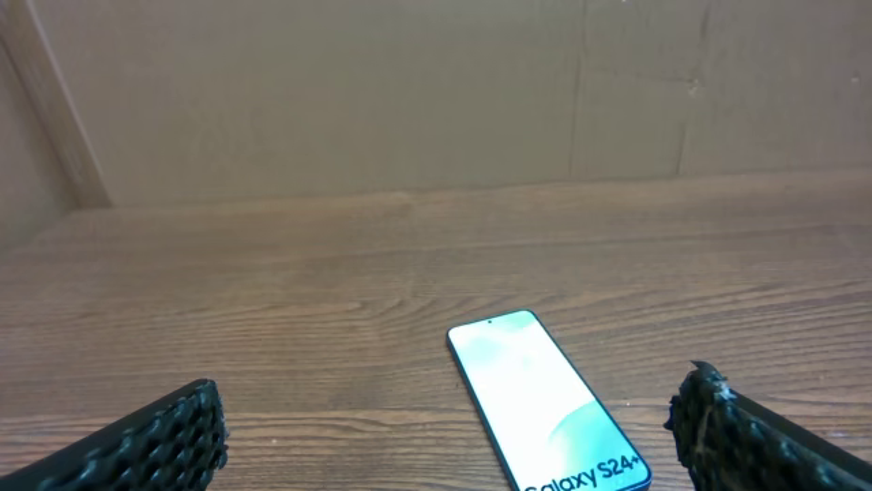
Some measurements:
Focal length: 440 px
For the tool to point directly at the phone @ x=564, y=448, does it move up or down in the camera picture? Use a full sentence.
=> In the camera picture, the jaws need to travel toward the phone @ x=564, y=448 by going down.
For alignment with the phone @ x=564, y=448, is a rightward move of the end effector required? (Y/N)
=> Y
The phone @ x=564, y=448 — how far ahead of the fingertips along the approach axis? (in cm) Roughly is fine. Use a full sentence.
=> The along-axis distance from the fingertips to the phone @ x=564, y=448 works out to 11 centimeters.
